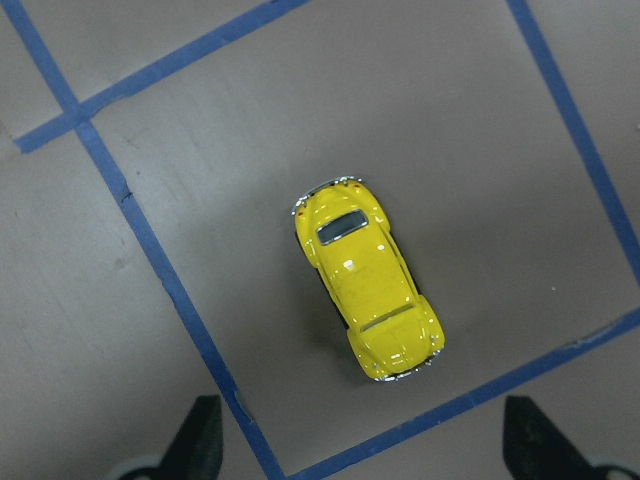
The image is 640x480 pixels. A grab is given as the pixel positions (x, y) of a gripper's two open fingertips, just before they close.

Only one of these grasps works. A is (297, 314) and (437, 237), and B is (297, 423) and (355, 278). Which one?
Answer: A

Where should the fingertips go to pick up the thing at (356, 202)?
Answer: [[315, 309], [424, 256]]

